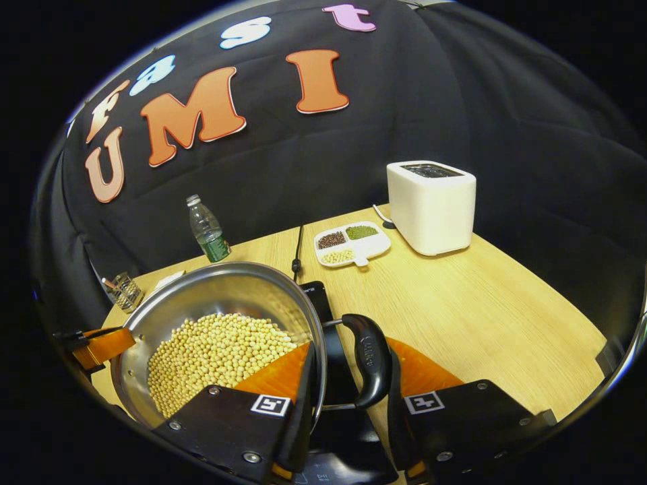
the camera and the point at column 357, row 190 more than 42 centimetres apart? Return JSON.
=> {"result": true}
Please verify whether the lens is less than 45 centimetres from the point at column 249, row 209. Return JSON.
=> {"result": false}
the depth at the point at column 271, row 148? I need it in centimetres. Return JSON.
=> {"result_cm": 55.8}
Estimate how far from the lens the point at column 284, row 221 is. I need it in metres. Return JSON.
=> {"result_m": 0.676}
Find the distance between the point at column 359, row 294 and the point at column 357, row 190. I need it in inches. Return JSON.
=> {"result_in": 16.9}
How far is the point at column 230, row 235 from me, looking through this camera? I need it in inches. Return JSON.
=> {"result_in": 26.6}
